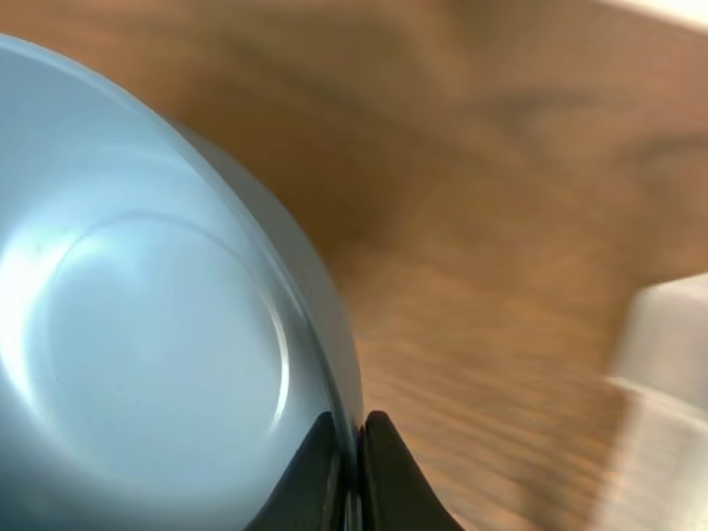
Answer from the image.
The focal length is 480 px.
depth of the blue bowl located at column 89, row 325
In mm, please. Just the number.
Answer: 127
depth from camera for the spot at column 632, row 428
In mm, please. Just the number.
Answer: 307
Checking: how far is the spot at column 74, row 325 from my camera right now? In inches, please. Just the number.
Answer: 5.0
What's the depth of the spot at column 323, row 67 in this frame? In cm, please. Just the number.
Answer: 33.7
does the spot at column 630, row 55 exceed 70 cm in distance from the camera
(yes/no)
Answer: No.
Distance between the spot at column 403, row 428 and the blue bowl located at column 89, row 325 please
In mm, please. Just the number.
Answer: 225
